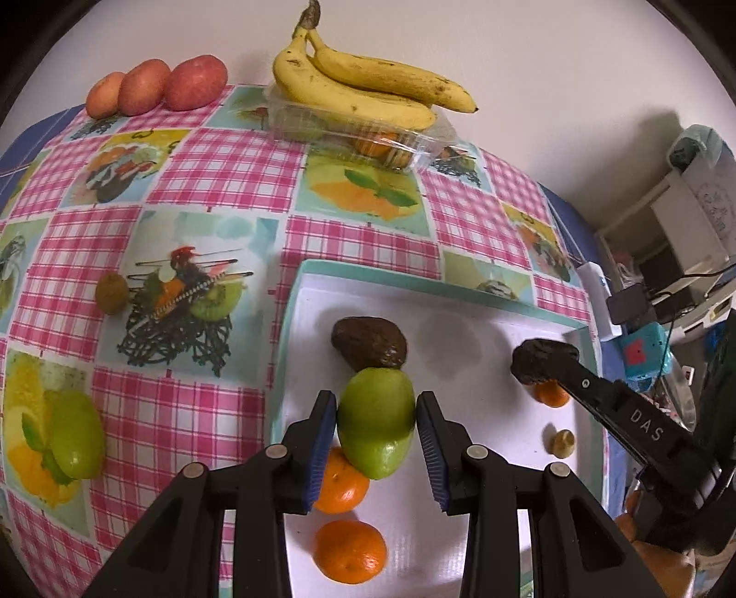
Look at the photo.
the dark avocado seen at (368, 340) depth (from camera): 14.3cm.
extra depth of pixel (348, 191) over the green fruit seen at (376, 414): 9.9cm.
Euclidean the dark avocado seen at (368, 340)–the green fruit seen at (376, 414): 4.4cm.
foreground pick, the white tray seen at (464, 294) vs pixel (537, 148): The white tray seen at (464, 294).
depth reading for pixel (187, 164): 16.8cm.
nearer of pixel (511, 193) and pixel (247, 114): Pixel (247, 114).
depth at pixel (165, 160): 16.2cm.
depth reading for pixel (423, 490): 14.8cm.
